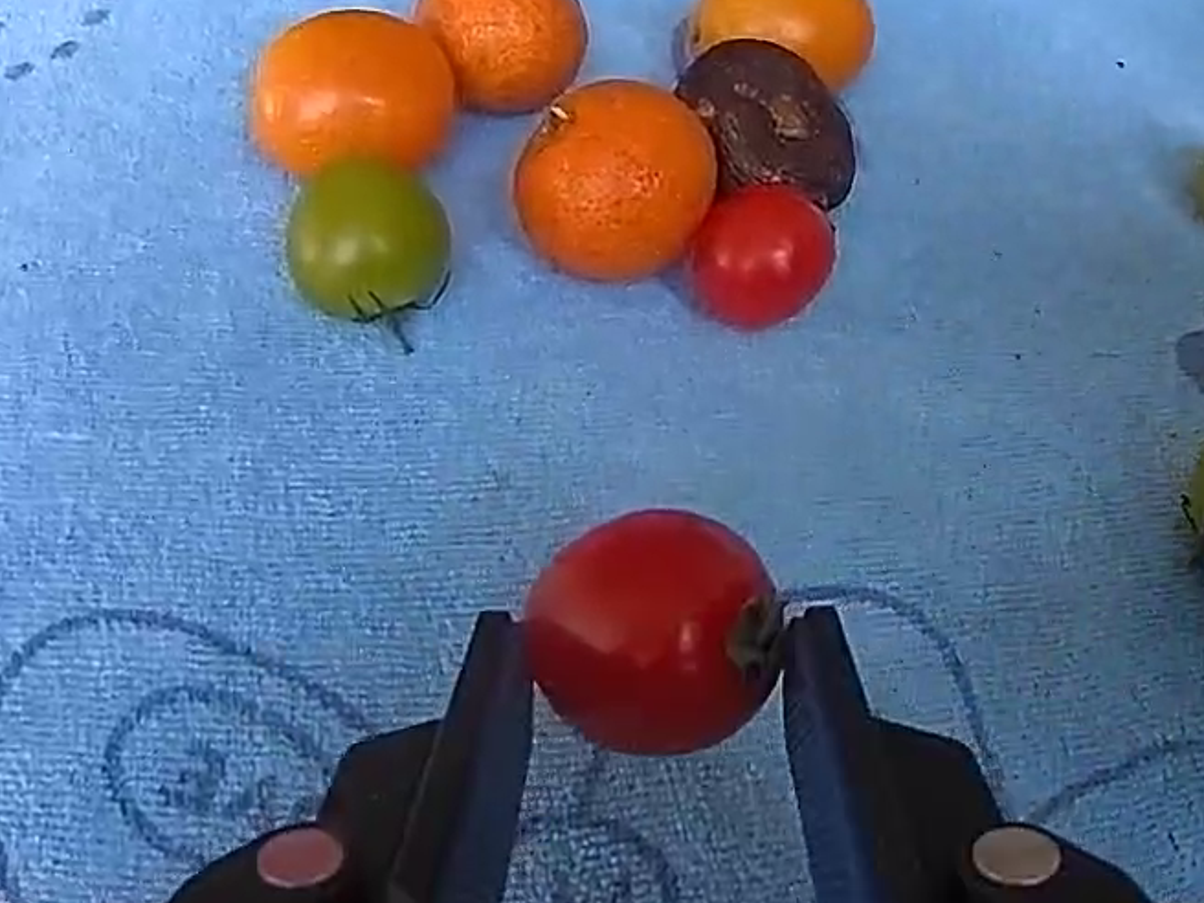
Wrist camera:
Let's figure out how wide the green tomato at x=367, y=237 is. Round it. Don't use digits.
Three centimetres
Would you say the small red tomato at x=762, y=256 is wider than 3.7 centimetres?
No
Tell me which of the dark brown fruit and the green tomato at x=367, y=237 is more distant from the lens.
The dark brown fruit
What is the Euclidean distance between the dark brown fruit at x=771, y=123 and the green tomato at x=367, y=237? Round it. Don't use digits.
Nine centimetres
